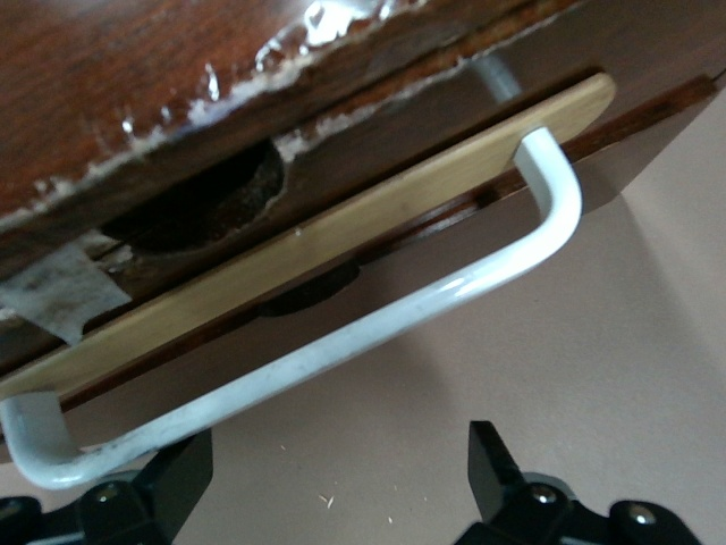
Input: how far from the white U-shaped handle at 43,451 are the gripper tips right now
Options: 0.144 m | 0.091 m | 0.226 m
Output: 0.091 m
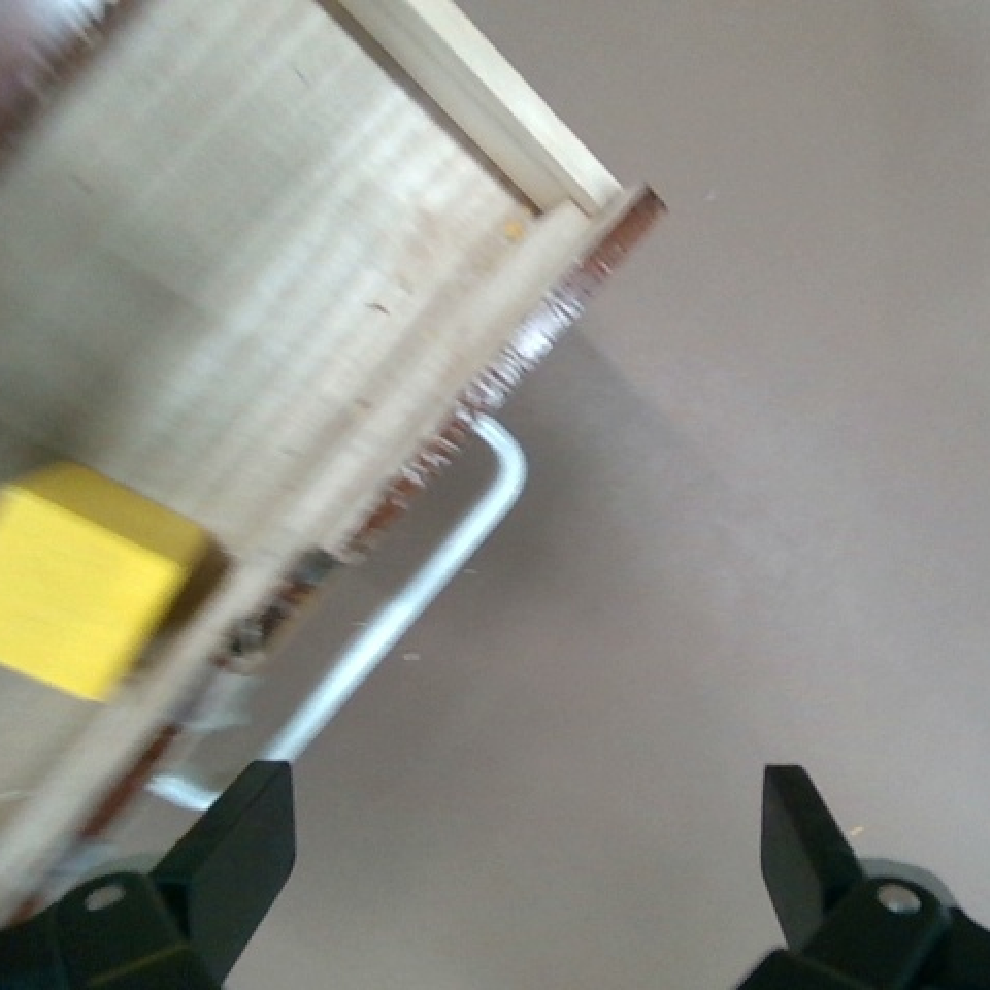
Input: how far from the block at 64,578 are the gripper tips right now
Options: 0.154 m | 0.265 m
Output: 0.154 m
